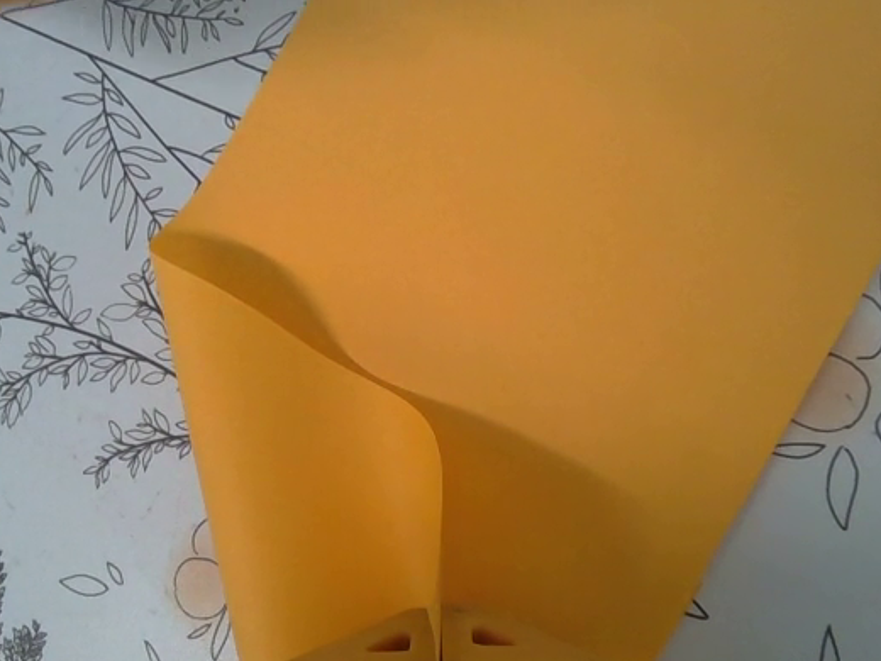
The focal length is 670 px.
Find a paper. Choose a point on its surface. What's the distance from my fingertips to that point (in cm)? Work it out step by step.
Where the fingertips would meet: pixel (441, 642), depth ≈ 9.4 cm
Paper: pixel (527, 256), depth ≈ 9.7 cm
Forward = object depth − fingertip depth = 9.7 − 9.4 = 0.3 cm
Right of the fingertips ≈ 1.3 cm
Down from the fingertips ≈ -5.5 cm
Straight-line distance = √(forward² + right² + down²) = √(0.3² + 1.3² + (-5.5)²) = 5.7 cm
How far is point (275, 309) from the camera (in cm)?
10.6
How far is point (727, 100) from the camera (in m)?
0.09
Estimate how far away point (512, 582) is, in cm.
9.3
